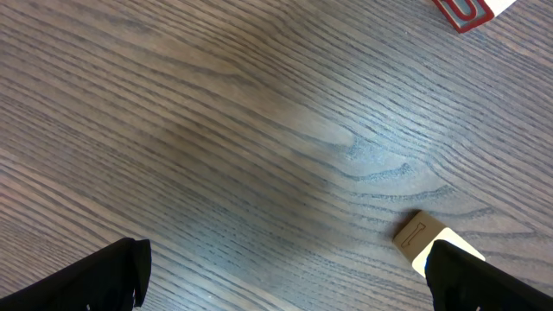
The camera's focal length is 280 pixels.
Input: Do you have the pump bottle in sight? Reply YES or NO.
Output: NO
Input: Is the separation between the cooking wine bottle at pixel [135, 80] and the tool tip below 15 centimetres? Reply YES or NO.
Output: not in this picture
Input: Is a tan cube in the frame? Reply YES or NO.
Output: YES
